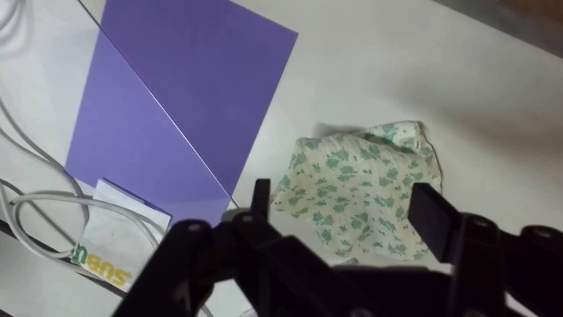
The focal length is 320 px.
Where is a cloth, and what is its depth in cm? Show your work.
Pixel: (343, 190)
Endpoints: (352, 256), (359, 131)
Apparent size = √((359 − 352)² + (256 − 131)²) = 125 px
True size ≈ 18.0 cm
Depth = focal length × true size ÷ apparent size = 320 × 18.0 ÷ 125 = 46.1 cm
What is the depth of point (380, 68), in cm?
40.7
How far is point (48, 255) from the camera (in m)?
0.55
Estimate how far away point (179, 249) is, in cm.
10.0
